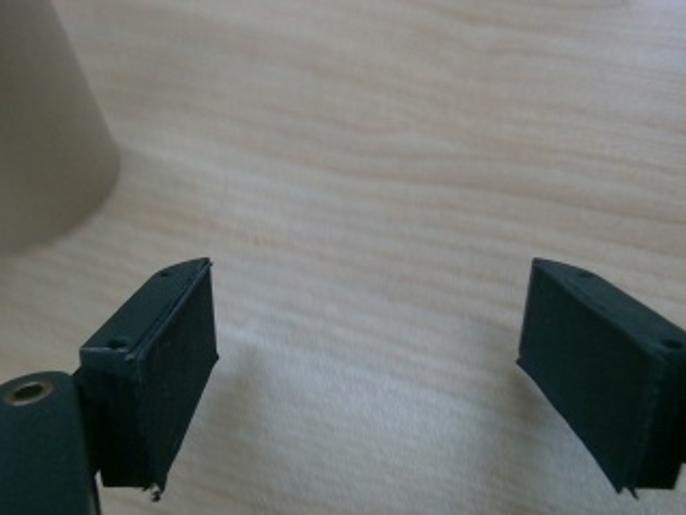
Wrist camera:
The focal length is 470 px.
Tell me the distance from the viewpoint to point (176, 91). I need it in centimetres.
approx. 18.7 centimetres
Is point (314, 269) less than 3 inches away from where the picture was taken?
no
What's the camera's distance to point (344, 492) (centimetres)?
approx. 12.2 centimetres
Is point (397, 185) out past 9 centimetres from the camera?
yes
